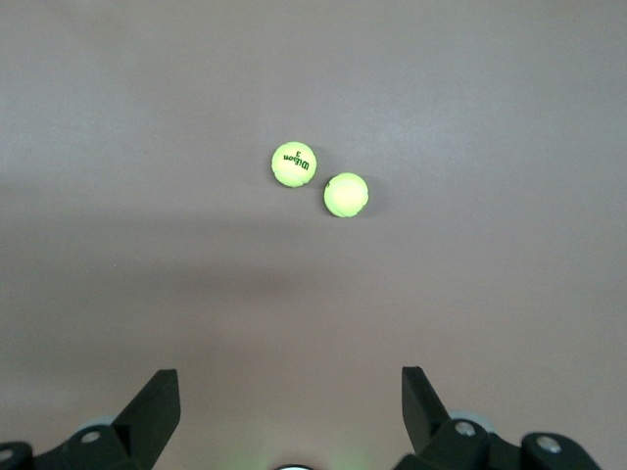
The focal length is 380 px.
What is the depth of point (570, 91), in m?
0.576
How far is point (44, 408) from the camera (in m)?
0.721
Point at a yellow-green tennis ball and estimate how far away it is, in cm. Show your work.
Position in the image: (295, 164)
Edge pixels: (284, 144), (303, 183)
Apparent size = sqrt((303 - 284)^2 + (183 - 144)^2) = 43 px
True size ≈ 6.5 cm
Distance = focal length * true size / apparent size = 380 * 6.5 / 43 = 57.4 cm
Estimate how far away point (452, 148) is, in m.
0.600
